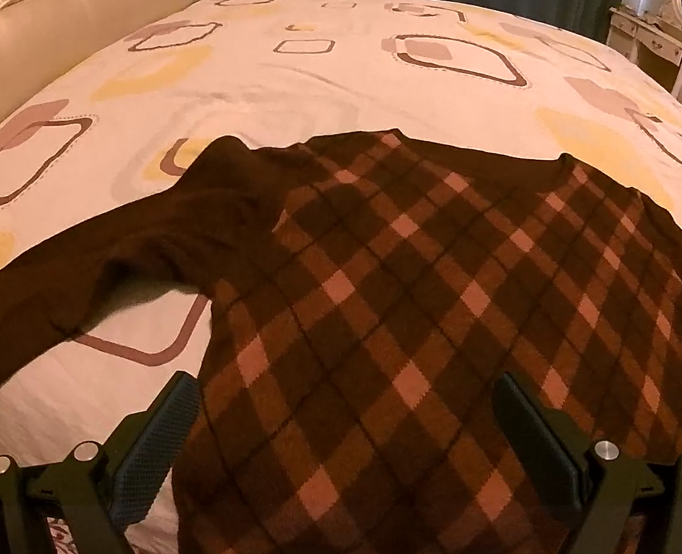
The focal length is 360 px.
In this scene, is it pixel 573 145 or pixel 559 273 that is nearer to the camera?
pixel 559 273

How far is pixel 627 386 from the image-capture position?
172 millimetres

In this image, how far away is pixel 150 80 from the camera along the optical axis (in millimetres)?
499

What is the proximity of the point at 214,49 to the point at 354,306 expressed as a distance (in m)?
0.652

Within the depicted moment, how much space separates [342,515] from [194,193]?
243mm

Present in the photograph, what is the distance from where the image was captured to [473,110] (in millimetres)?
400

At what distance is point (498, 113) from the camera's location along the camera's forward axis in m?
0.401

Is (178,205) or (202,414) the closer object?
(202,414)

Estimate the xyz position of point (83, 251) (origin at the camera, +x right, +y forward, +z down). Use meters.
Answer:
(-0.206, 0.236, -0.020)

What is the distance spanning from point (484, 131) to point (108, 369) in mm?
423

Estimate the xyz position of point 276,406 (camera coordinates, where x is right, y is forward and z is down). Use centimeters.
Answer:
(-3.2, 17.0, 6.4)

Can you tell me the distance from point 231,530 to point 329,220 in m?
0.205

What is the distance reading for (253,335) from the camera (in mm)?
194

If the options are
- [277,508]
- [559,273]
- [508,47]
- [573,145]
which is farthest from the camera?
[508,47]

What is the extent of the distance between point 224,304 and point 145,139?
28.8 cm

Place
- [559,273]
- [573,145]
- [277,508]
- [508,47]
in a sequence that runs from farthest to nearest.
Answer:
[508,47] > [573,145] > [559,273] > [277,508]

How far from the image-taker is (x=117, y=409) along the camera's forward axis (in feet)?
0.567

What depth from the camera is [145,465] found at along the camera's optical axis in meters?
0.070

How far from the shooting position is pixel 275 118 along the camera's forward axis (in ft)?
1.232

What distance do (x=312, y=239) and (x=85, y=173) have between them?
0.297 meters

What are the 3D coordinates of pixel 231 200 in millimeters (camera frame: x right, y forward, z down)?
(-78, 248, -55)

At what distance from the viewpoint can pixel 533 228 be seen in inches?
10.21
